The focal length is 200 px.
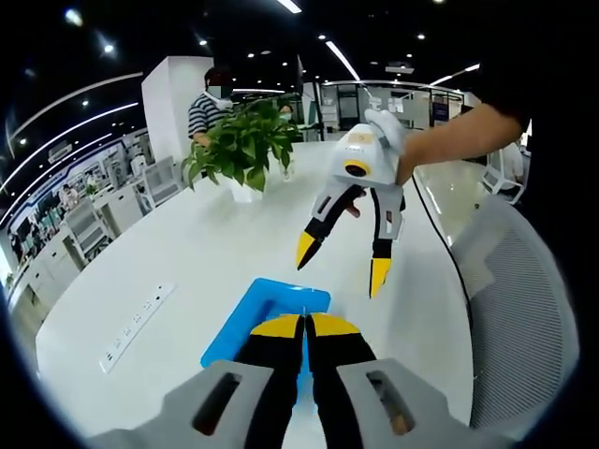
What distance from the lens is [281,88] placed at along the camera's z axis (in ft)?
15.397

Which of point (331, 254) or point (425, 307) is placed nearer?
point (425, 307)

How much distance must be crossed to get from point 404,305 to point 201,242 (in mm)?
510

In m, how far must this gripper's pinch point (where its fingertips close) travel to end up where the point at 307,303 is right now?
0.180

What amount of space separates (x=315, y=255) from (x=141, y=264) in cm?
50.9

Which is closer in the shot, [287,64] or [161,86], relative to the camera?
[161,86]

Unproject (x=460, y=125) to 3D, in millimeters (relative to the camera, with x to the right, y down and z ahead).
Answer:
(219, -140, 184)

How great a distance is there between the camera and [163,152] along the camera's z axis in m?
2.542

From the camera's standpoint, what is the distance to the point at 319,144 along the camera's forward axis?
155.0 cm

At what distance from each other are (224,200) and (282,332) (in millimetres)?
733

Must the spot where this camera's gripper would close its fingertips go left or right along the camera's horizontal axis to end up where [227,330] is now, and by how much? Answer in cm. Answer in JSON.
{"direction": "left", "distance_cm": 10.8}

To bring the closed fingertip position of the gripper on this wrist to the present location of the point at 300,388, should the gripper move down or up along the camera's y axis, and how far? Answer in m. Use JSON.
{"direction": "down", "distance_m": 0.150}

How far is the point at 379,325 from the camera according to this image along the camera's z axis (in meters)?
0.255

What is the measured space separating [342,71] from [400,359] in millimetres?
6261

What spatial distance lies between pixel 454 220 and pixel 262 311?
2.425m

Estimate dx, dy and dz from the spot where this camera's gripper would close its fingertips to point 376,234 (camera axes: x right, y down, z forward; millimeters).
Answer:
(80, -49, 101)

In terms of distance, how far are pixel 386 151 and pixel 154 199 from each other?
8.262ft

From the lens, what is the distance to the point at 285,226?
522 mm

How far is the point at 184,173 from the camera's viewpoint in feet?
1.759

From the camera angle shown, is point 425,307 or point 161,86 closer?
point 425,307

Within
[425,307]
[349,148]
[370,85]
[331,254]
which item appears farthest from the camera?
[370,85]

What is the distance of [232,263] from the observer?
41.7 cm

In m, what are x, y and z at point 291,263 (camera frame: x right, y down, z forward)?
(-0.026, 0.077, 0.401)

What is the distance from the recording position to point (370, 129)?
0.179 m

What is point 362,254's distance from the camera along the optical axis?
39.5 centimetres

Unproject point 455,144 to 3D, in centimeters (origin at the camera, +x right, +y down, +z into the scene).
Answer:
(21.2, -11.4, 20.0)

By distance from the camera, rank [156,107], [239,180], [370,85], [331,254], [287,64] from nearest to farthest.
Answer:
[331,254]
[239,180]
[156,107]
[287,64]
[370,85]
